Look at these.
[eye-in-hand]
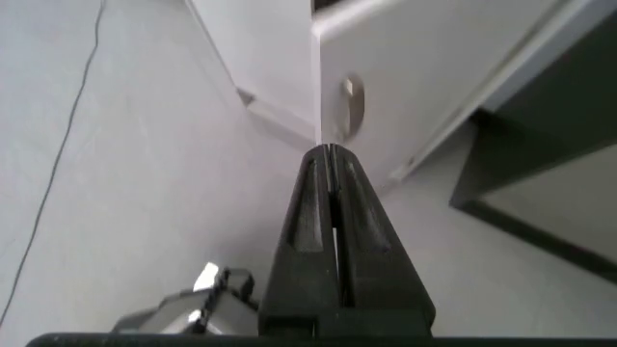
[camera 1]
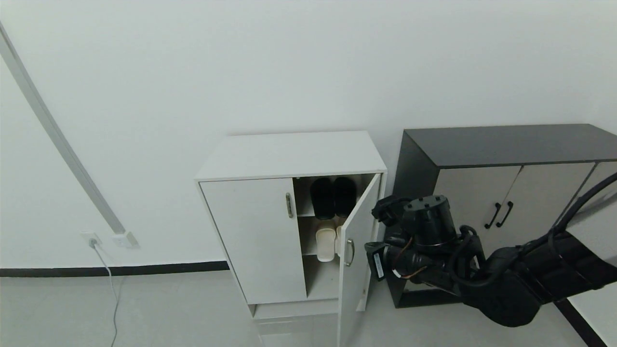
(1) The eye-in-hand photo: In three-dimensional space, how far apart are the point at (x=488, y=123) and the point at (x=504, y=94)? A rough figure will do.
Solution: 10 cm
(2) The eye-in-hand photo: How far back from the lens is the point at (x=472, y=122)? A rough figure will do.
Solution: 97 cm
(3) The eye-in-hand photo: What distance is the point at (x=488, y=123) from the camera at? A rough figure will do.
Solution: 92 cm
